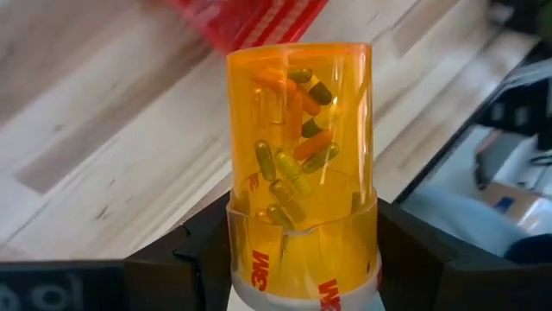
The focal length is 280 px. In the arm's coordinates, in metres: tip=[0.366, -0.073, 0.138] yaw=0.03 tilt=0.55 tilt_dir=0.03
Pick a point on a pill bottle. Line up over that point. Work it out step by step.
Pill bottle: at (302, 208)
Where the gripper would land: (197, 130)
Gap right in the image ≈ -0.021 m, after correcting for the viewing angle (in raw pixels, the point is right of the landing spot)
Gap up in the image ≈ 0.020 m, after correcting for the viewing angle (in raw pixels, the point is below the landing spot)
Image right, in the arm's axes = (cos(yaw), sin(yaw)) = (cos(0.03), sin(0.03)) = (1.000, 0.030)
Image up, in the arm's axes = (-sin(yaw), cos(yaw)) = (-0.030, 1.000)
Move = gap right × image right + gap up × image up = -0.021 × (1.000, 0.030) + 0.020 × (-0.030, 1.000) = (-0.022, 0.019) m
Goal = tip + move = (0.366, -0.073) + (-0.022, 0.019) = (0.344, -0.054) m
Length of the move = √((-0.022)² + 0.019²) = 0.029 m
Lined up before the move (within 0.02 m)? 0.029 ≥ 0.02, so no
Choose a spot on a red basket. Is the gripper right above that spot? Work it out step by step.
Red basket: at (240, 24)
Where the gripper would land: (197, 130)
Gap right in the image ≈ 0.016 m
Gap up in the image ≈ 0.074 m
Image right, in the arm's axes = (cos(yaw), sin(yaw)) = (cos(0.03), sin(0.03)) = (1.000, 0.030)
Image up, in the arm's axes = (-sin(yaw), cos(yaw)) = (-0.030, 1.000)
Move = gap right × image right + gap up × image up = 0.016 × (1.000, 0.030) + 0.074 × (-0.030, 1.000) = (0.014, 0.074) m
Goal = tip + move = (0.366, -0.073) + (0.014, 0.074) = (0.380, 0.001) m
Length of the move = √(0.014² + 0.074²) = 0.075 m
Lined up (within 0.02 m)? 0.075 ≥ 0.02, so no
